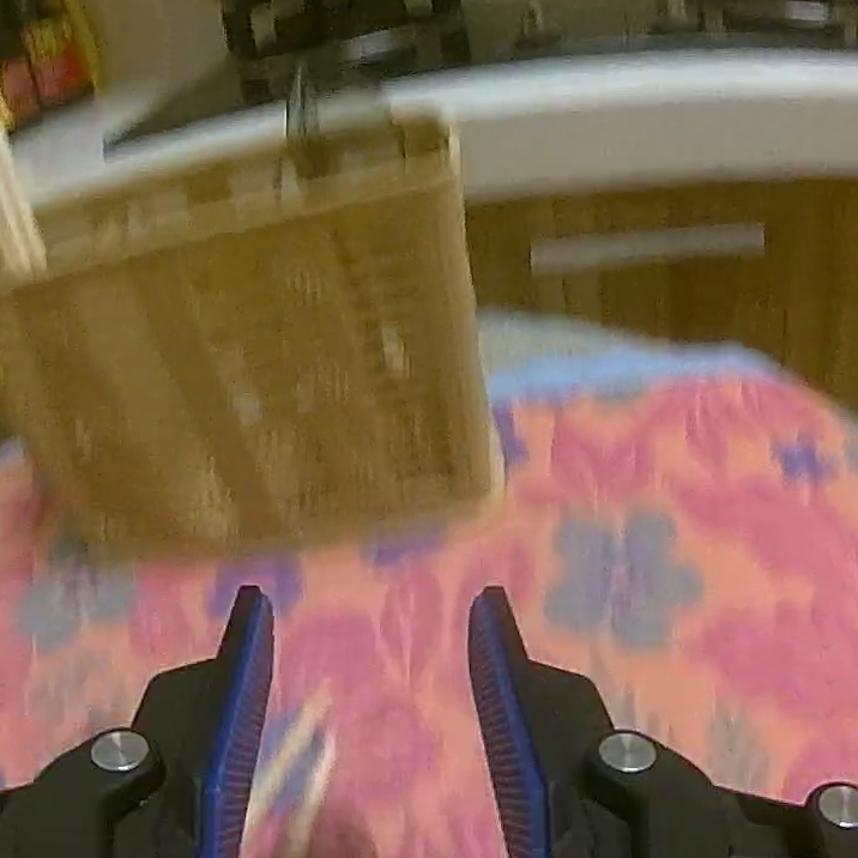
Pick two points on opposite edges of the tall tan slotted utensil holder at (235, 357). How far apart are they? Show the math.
Real size ≈ 15.4 cm
Opposite edges: (183, 168), (265, 549)
Size in the image = √((265 − 183)² + (549 − 168)²) = 390 px
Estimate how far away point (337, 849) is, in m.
0.197
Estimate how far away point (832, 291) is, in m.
0.405
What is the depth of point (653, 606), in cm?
23.8
